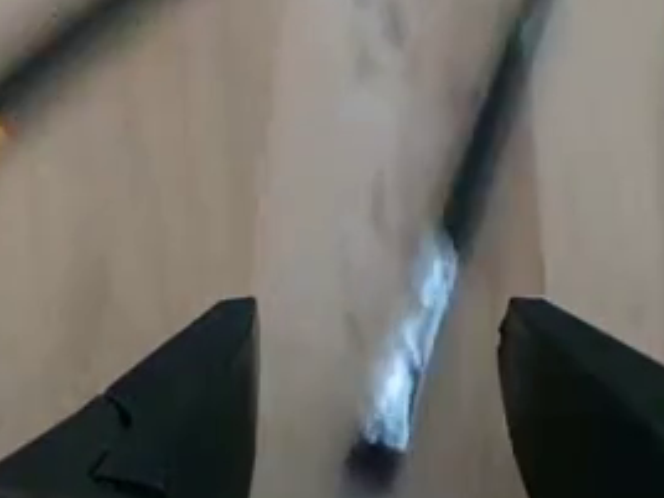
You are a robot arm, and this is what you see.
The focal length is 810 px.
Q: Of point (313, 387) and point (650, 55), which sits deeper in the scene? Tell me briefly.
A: Probably point (650, 55).
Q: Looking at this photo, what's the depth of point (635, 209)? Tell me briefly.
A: The camera is 12.7 cm from point (635, 209).
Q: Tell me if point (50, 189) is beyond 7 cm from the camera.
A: yes
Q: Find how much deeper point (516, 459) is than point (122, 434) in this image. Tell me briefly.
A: Close to 3.5 cm.
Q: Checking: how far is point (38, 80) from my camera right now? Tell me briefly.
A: Roughly 13.0 cm.
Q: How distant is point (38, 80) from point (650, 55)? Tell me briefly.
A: Straight line: 10.6 cm.
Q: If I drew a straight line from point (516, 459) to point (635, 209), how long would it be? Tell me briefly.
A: About 4.8 cm, straight-line.
